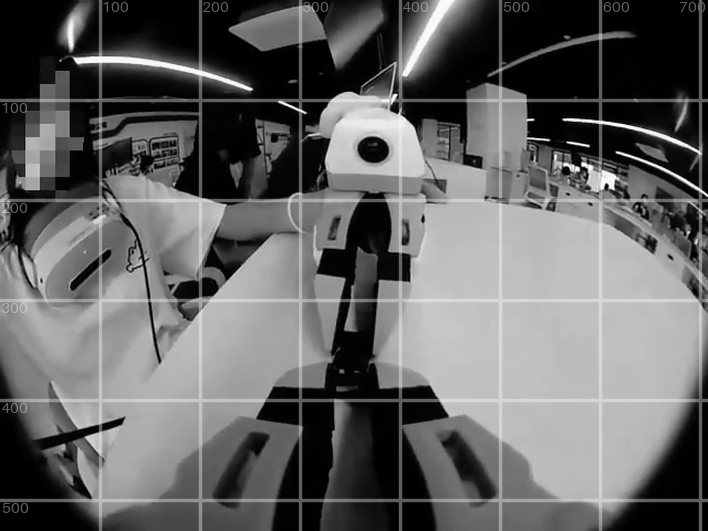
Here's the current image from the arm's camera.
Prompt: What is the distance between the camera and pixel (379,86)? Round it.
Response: 66 cm

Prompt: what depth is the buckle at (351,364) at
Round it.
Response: 13 cm

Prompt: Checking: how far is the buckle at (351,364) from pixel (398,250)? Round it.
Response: 9 cm

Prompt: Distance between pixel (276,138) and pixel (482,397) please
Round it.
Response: 661 cm

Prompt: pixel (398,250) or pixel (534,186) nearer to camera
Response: pixel (398,250)

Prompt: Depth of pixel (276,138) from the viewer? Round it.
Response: 535 cm

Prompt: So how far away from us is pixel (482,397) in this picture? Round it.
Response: 10 cm

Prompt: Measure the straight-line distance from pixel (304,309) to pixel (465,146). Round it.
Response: 580 cm

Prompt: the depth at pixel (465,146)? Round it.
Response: 453 cm

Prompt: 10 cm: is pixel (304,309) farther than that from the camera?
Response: yes

